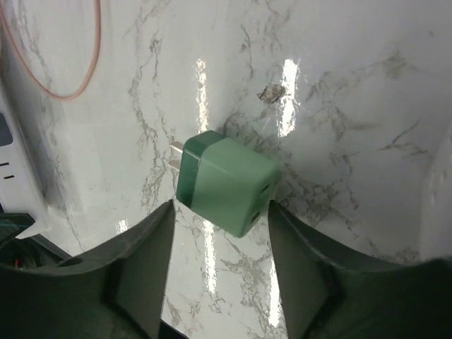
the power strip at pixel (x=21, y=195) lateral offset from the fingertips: left: 19.7 cm
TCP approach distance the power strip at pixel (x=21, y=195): 7.5 cm
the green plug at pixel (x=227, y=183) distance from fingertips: 2.8 cm
